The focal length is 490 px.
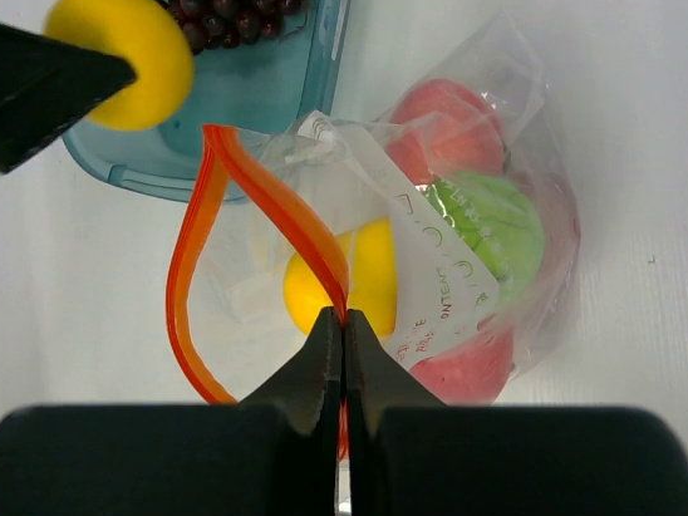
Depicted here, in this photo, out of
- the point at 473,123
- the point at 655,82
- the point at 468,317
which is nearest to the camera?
the point at 468,317

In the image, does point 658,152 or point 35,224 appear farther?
point 35,224

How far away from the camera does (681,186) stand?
32.4 cm

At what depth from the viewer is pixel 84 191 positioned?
1.712 ft

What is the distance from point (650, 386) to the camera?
13.09 inches

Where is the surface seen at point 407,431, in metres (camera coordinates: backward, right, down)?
(-0.034, 0.004, 0.012)

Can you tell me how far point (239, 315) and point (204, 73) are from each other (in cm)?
23.0

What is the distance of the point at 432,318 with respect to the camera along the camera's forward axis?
22.4cm

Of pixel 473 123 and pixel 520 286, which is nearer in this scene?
pixel 520 286

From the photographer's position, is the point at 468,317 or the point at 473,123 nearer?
the point at 468,317

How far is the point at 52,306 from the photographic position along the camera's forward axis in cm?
54.4

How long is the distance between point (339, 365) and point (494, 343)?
0.197 meters

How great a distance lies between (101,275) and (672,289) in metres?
0.512

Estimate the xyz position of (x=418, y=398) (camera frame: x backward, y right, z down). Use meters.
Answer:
(-0.081, 0.012, 0.023)

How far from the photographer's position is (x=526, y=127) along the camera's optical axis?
1.177 ft

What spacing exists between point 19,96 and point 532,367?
35.4 centimetres

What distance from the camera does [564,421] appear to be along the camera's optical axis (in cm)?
3.4

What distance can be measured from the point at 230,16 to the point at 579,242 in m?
0.323

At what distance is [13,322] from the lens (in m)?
0.567

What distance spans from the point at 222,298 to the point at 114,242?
142 millimetres

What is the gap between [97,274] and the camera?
20.37 inches

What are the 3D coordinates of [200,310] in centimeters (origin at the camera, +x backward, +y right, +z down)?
(-46.9, -13.7, 5.0)

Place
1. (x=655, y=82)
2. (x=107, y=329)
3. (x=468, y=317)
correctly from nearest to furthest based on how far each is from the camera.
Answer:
(x=468, y=317) → (x=655, y=82) → (x=107, y=329)
